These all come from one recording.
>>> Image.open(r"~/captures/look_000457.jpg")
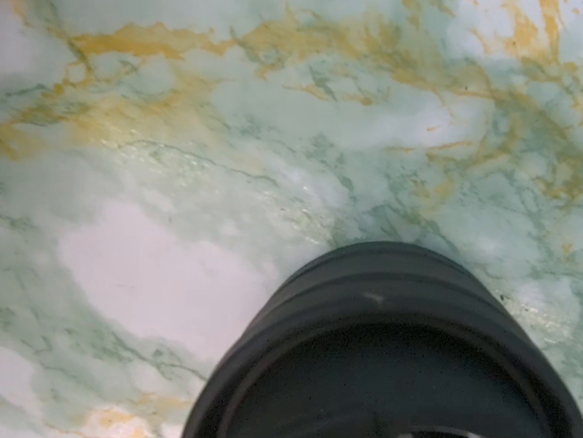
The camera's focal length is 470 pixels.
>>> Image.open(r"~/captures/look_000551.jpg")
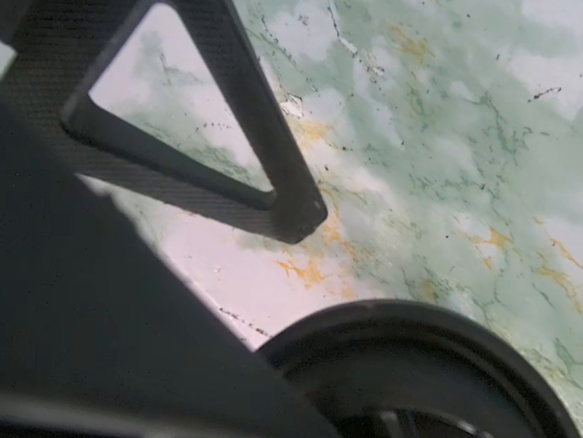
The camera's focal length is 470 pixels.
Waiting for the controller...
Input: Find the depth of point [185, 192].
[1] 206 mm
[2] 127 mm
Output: 2
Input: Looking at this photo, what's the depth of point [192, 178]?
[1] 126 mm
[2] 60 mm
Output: 1
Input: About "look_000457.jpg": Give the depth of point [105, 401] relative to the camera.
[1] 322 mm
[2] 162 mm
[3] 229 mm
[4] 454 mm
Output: 2
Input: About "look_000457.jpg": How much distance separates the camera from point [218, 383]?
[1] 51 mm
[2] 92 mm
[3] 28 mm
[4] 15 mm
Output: 2
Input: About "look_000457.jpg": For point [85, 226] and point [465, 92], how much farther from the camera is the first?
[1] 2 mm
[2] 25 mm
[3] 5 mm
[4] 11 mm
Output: 2
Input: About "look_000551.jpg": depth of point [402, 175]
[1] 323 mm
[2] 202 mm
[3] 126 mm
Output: 2
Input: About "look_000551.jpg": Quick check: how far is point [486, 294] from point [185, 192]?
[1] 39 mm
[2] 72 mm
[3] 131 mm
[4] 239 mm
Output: 3
